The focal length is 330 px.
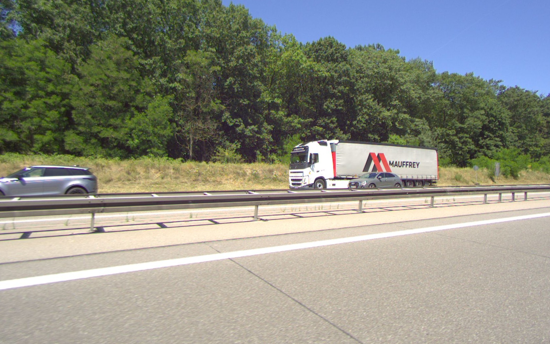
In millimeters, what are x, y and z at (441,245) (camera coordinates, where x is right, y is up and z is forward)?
(3049, -1283, 6147)

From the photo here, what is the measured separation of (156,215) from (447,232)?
7423 millimetres

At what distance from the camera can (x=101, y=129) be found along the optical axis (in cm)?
3515

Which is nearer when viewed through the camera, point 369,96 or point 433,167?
point 433,167

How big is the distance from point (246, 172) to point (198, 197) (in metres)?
24.7

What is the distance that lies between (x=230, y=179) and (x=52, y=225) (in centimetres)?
2342

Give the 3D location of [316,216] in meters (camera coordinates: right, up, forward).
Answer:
(1.17, -1.19, 9.33)

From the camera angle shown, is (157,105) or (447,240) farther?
(157,105)

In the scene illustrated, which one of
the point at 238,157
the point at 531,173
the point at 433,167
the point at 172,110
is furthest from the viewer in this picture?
the point at 531,173

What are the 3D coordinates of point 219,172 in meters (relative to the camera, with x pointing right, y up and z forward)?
(-5.23, -0.05, 30.76)

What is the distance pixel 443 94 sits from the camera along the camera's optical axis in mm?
76114

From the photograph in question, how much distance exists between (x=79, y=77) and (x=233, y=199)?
30696mm

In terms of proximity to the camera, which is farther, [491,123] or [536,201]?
[491,123]

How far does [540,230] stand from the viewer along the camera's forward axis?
7904 millimetres

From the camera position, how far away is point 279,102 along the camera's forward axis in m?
50.8

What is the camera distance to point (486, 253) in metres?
5.74

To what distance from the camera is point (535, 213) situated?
1085cm

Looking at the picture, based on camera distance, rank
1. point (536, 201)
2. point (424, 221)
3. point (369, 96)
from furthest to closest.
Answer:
1. point (369, 96)
2. point (536, 201)
3. point (424, 221)

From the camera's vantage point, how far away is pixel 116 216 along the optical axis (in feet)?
28.8

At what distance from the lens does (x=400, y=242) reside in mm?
6391

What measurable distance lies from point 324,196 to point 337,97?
4832cm

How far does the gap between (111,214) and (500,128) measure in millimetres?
89568

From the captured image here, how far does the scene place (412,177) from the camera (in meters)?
25.3
